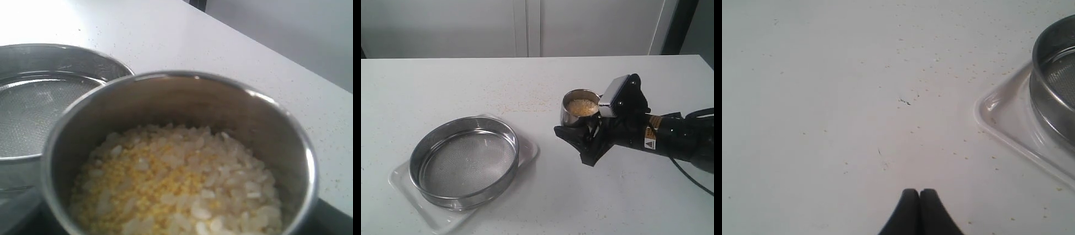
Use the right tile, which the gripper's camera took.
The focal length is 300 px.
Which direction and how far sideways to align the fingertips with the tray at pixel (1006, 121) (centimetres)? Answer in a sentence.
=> Measured sideways from the fingers, the position of the tray at pixel (1006, 121) is 8.9 centimetres right.
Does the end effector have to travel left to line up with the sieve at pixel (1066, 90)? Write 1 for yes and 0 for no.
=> 0
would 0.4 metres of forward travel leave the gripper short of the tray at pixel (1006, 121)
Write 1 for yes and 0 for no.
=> 0
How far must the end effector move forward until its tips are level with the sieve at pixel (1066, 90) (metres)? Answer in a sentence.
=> The axial distance from the jaws to the sieve at pixel (1066, 90) is 0.205 metres.
